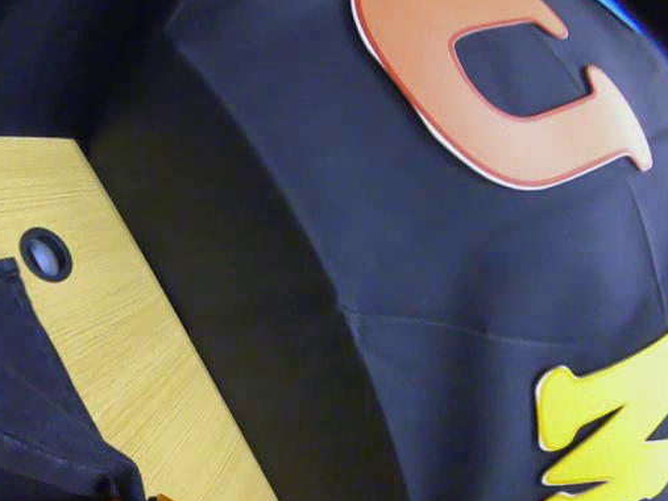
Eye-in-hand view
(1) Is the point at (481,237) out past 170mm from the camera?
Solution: yep
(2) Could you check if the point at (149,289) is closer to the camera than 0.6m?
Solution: yep
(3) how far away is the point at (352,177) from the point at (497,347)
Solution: approximately 22.5cm
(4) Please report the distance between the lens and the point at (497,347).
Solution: approximately 39.4cm
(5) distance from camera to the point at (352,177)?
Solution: approximately 37.6cm
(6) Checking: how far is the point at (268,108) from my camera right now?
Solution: approximately 36.6cm
